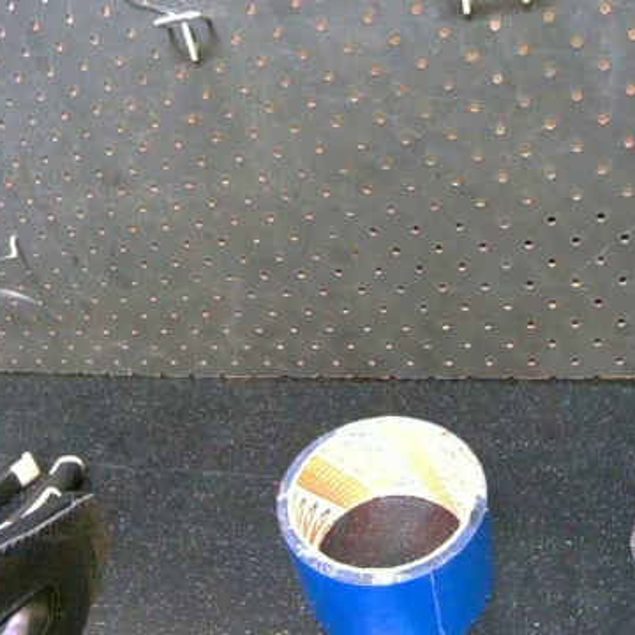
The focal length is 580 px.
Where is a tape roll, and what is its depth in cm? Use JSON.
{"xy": [381, 494], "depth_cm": 30.4}
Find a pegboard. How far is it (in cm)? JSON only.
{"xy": [574, 187], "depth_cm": 30.8}
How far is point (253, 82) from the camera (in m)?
0.326
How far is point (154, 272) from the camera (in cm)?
40.4
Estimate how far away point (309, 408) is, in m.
0.383
